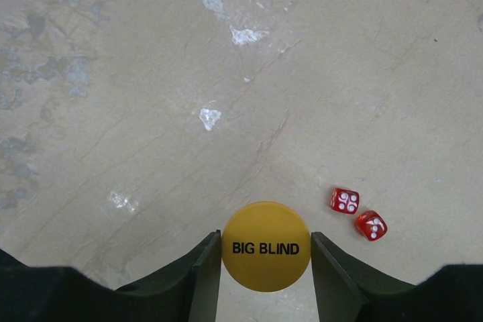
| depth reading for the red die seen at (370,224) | 22 centimetres. |
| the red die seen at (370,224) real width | 2 centimetres. |
